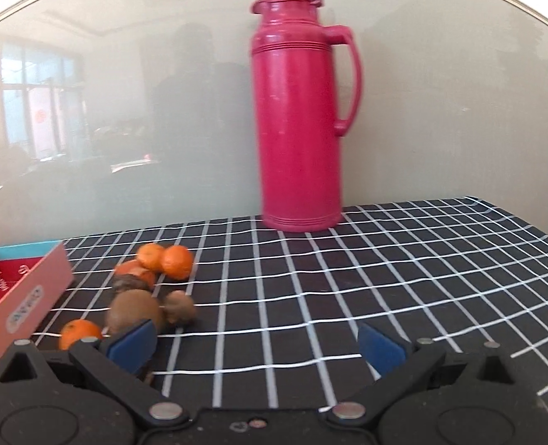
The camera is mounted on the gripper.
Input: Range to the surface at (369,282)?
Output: approximately 12 inches
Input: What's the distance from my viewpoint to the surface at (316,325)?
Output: approximately 10 inches
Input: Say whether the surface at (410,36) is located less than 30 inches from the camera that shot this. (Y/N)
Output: Y
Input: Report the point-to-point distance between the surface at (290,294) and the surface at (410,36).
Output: approximately 21 inches
